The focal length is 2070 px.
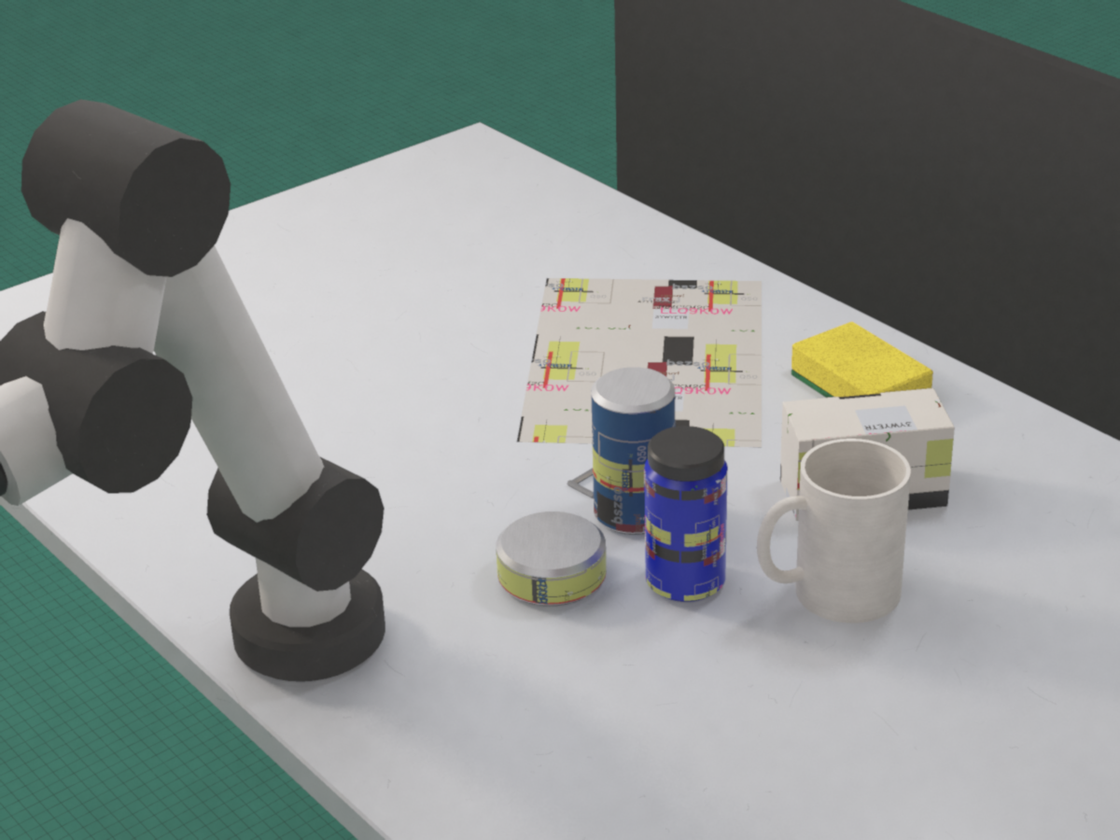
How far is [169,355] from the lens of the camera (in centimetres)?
134.0

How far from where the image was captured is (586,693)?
4.909 feet

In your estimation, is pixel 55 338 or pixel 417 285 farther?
pixel 417 285

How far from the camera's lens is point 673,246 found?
2.081 m

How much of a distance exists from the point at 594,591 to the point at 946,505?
12.12 inches

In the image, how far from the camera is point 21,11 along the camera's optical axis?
4.897 metres

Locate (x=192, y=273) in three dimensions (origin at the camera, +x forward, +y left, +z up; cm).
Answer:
(129.7, 23.0, 9.1)

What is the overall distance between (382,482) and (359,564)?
240 mm

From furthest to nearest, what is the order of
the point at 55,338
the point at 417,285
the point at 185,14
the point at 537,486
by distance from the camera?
the point at 185,14 > the point at 417,285 > the point at 537,486 > the point at 55,338

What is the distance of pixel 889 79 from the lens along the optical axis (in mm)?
2119

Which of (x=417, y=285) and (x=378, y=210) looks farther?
(x=378, y=210)

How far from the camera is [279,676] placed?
151.1cm

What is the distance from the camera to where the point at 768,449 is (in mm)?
1762

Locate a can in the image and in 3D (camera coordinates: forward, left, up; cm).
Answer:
(625,441), at (161.0, -5.1, -1.7)

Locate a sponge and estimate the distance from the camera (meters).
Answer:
(855, 364), 1.812 meters

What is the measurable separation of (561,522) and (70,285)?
0.503 m

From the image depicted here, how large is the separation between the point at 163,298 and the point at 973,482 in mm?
731

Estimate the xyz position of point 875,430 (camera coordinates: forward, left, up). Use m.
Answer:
(1.639, -0.250, -0.008)

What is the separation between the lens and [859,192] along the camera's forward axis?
2214mm
